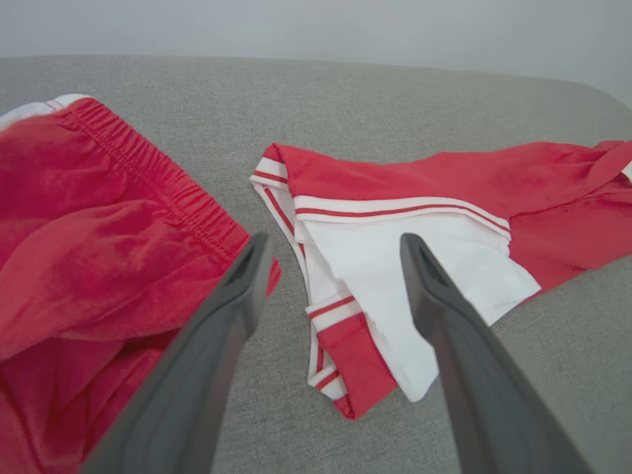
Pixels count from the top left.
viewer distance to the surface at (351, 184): 8.2 in
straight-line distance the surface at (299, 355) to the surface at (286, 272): 1.8 in
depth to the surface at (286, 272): 7.2 in
